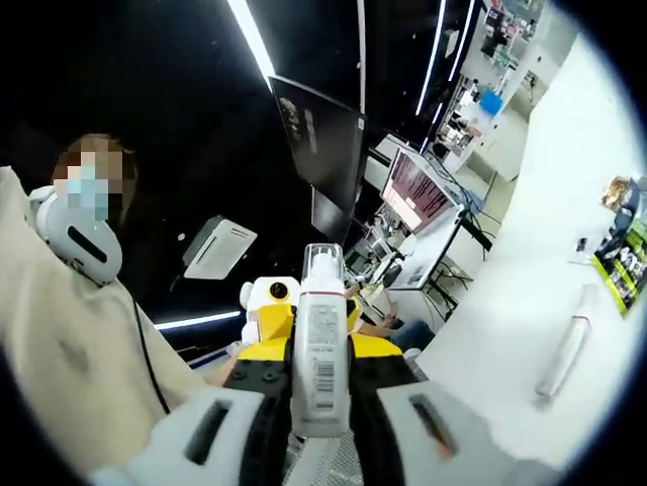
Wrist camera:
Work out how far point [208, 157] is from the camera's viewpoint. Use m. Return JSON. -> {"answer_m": 1.95}
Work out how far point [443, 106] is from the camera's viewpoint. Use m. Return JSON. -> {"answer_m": 3.96}
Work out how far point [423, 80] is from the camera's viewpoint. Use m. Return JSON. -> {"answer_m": 3.51}
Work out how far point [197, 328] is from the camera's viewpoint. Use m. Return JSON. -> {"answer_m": 3.89}
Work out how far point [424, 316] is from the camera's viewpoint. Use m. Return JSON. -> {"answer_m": 1.49}
